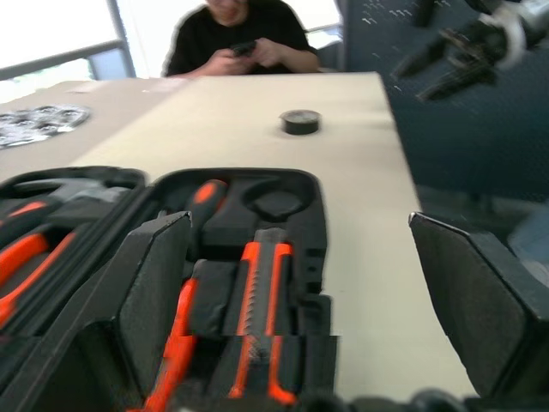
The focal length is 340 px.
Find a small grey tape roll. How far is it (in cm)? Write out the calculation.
Location: (298, 122)
Endpoints: (283, 122), (319, 122)
Span in pixels = 319 - 283 = 36 px
Real span ~ 4.5 cm
Depth = focal length * real span / span in pixels = 340 * 4.5 / 36 = 42.5 cm
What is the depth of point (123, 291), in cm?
6.3
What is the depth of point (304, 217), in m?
0.23
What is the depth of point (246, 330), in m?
0.15
